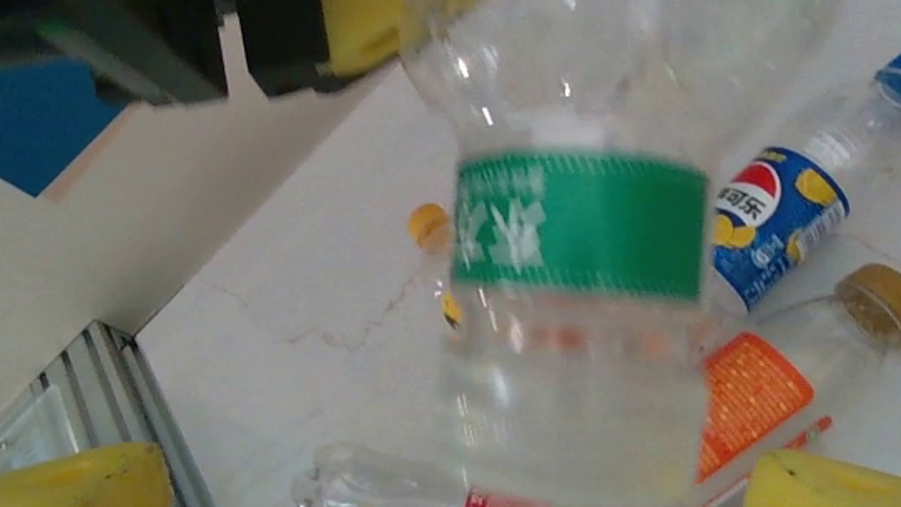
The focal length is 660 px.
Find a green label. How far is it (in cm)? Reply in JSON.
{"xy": [589, 221], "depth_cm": 8.3}
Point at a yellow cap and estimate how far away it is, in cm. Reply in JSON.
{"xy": [885, 301], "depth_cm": 30.9}
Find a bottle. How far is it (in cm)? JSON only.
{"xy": [368, 501], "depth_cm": 39.6}
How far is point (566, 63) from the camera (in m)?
0.09
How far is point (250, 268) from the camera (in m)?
0.58
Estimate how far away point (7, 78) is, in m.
0.49
